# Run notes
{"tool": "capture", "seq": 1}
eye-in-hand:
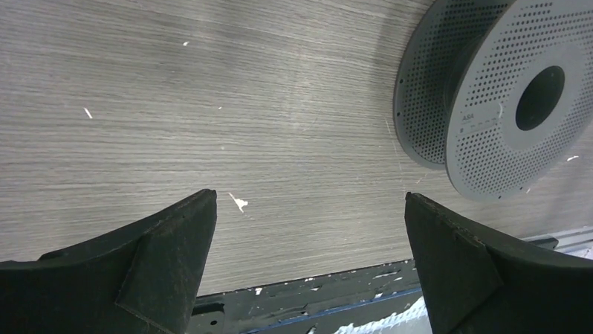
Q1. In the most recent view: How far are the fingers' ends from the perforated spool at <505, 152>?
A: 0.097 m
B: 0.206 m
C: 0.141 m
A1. B

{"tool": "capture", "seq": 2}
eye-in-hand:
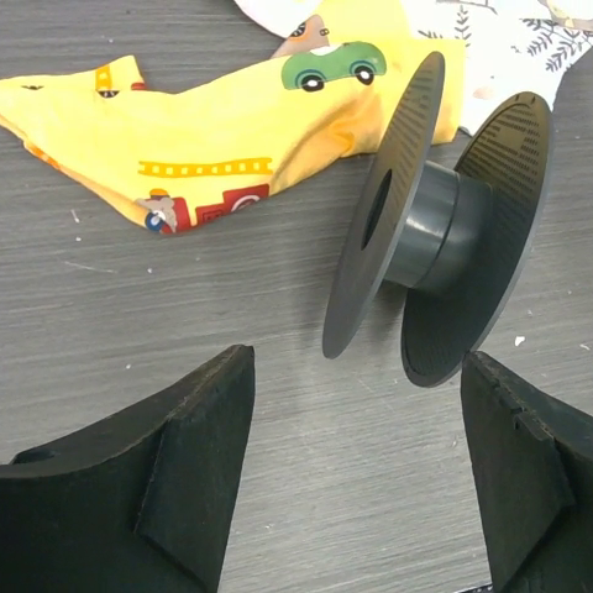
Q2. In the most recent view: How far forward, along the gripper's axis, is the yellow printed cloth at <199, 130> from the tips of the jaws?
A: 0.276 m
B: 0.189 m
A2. A

